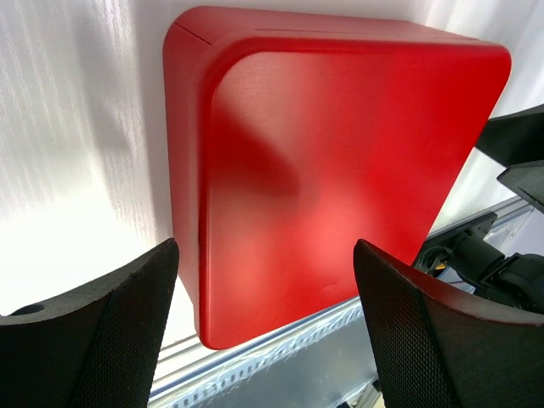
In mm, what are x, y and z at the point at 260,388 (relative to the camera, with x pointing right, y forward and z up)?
(-16, 443, -244)

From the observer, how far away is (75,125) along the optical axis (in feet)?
0.492

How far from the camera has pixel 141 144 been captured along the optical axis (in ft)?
0.562

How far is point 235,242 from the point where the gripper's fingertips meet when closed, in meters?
0.016

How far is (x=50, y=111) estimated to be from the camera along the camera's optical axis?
14.2 centimetres

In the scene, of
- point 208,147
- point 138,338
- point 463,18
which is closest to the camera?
point 138,338

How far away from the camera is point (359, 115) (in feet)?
0.489

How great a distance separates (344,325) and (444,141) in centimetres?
35.3

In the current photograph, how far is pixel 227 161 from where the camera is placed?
0.128 meters

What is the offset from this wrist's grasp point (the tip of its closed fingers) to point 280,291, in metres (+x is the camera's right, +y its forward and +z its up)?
(0.008, 0.051, -0.033)

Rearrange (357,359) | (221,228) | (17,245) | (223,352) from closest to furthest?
(221,228) < (17,245) < (223,352) < (357,359)

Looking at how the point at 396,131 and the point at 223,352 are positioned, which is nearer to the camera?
the point at 396,131

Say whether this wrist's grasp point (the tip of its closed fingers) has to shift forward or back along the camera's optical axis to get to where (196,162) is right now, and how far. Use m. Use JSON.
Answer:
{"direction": "back", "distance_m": 0.021}

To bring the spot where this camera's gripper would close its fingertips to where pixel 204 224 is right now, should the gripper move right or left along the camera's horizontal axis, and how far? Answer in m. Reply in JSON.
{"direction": "left", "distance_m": 0.026}

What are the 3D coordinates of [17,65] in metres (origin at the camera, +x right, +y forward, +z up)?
(-0.099, 0.127, 0.054)

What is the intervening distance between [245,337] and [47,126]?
15.8 cm

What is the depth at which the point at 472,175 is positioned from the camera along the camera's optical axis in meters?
0.422

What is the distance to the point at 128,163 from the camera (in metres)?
0.174

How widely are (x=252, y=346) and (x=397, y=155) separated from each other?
271mm

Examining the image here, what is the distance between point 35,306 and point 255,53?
0.094 metres

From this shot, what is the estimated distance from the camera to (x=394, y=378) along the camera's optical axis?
0.323ft

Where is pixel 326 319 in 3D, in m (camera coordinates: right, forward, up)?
(0.070, 0.430, -0.146)

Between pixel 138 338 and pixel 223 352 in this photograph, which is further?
pixel 223 352

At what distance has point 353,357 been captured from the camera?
595 mm

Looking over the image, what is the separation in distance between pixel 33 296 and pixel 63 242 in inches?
1.58

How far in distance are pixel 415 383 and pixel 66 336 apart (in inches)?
3.23
